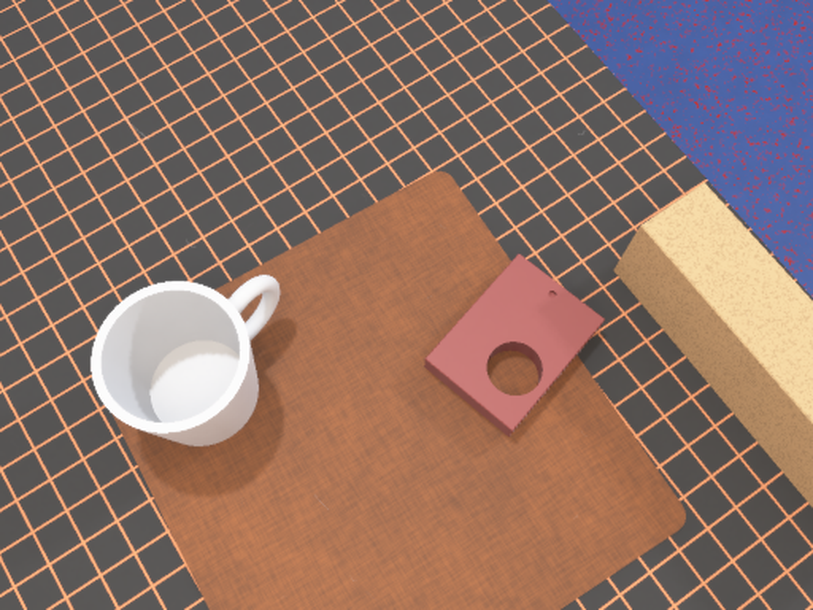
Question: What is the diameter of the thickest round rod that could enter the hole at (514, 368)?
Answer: Roughly 3 cm

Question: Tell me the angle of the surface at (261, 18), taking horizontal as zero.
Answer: Roughly 0 deg

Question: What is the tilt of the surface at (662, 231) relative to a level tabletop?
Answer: Roughly 0 deg

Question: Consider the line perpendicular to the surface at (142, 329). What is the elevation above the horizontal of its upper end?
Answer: Roughly 6 deg

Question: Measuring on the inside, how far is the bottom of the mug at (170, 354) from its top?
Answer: Roughly 7 cm

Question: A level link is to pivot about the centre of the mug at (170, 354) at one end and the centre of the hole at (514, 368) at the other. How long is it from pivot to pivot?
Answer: Roughly 19 cm

